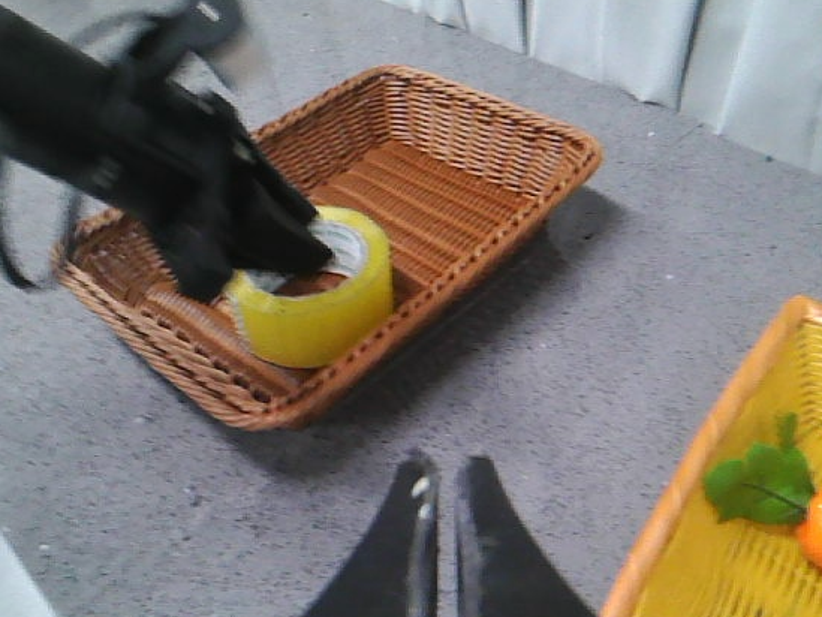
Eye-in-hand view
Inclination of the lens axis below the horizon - 45°
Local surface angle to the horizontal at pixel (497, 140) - 71°
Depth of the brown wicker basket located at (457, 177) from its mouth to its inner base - 0.057m
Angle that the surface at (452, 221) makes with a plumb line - 89°
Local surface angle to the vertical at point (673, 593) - 29°
